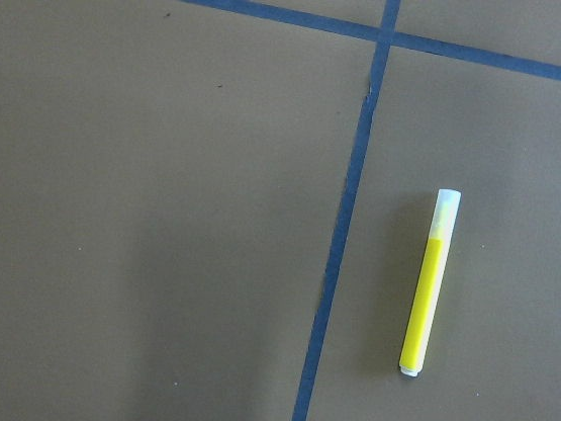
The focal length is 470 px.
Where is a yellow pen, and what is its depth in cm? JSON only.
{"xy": [429, 288], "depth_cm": 32.7}
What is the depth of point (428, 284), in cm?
32.7
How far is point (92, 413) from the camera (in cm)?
34.4
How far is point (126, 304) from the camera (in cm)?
34.3
